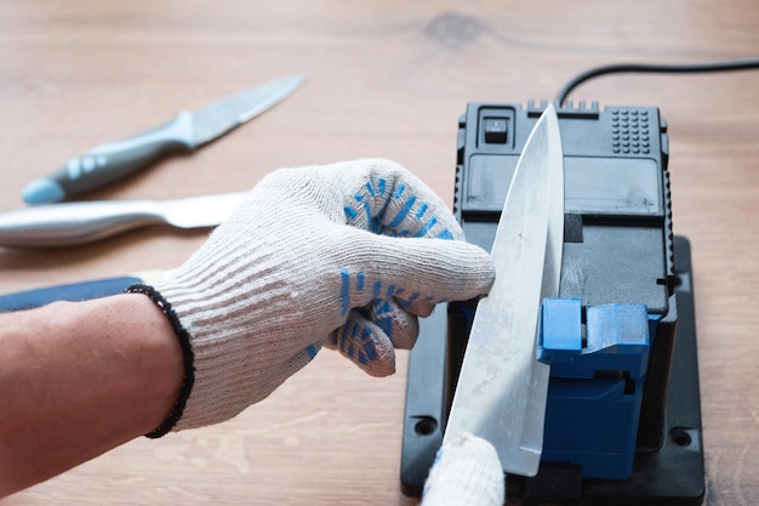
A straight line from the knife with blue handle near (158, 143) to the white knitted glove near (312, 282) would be 28.1 centimeters long.
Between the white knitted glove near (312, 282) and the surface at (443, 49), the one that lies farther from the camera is the surface at (443, 49).
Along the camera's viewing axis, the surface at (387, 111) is 98.3 centimeters out.
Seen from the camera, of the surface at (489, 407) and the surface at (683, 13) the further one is the surface at (683, 13).
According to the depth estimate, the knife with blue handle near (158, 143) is 96.6 centimeters from the camera.
